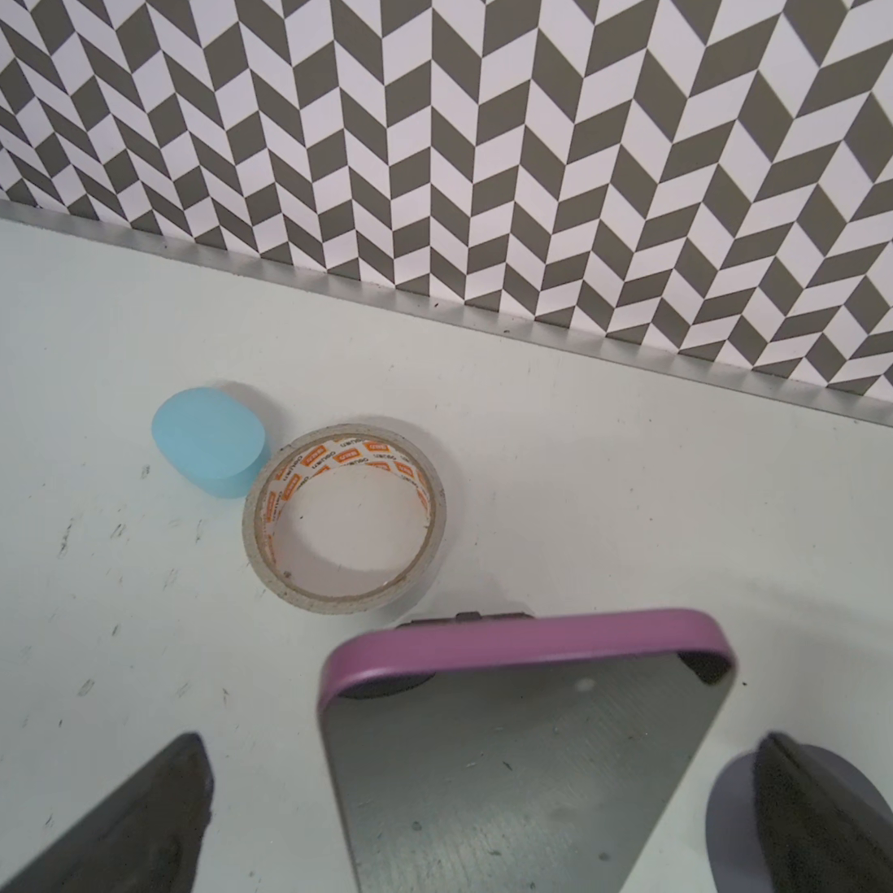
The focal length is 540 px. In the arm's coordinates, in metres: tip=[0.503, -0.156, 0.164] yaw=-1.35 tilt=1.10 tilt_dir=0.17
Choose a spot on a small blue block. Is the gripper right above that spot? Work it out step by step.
Small blue block: pixel (206, 430)
Where the gripper would land: (432, 829)
Offset right in the picture ≈ -0.118 m
Offset up in the picture ≈ 0.155 m
Picture right, in the arm's axes = (cos(yaw), sin(yaw)) = (cos(-1.35), sin(-1.35)) = (0.219, -0.976)
Picture up, in the arm's axes = (-sin(yaw), cos(yaw)) = (0.976, 0.219)
Move = offset right · picture right + offset up · picture up = -0.118 · (0.219, -0.976) + 0.155 · (0.976, 0.219) = (0.125, 0.149) m
Target = tip + move = (0.503, -0.156) + (0.125, 0.149) = (0.628, -0.007) m
Length of the move = √(0.125² + 0.149²) = 0.194 m
Lined up (within 0.02 m)? 0.194 ≥ 0.02, so no
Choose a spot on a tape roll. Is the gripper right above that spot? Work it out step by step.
Tape roll: pixel (336, 447)
Where the gripper would land: (432, 829)
Offset right in the picture ≈ -0.053 m
Offset up in the picture ≈ 0.154 m
Picture right, in the arm's axes = (cos(yaw), sin(yaw)) = (cos(-1.35), sin(-1.35)) = (0.219, -0.976)
Picture up, in the arm's axes = (-sin(yaw), cos(yaw)) = (0.976, 0.219)
Move = offset right · picture right + offset up · picture up = -0.053 · (0.219, -0.976) + 0.154 · (0.976, 0.219) = (0.139, 0.085) m
Target = tip + move = (0.503, -0.156) + (0.139, 0.085) = (0.642, -0.071) m
Length of the move = √(0.139² + 0.085²) = 0.163 m
Lined up (within 0.02 m)? 0.163 ≥ 0.02, so no
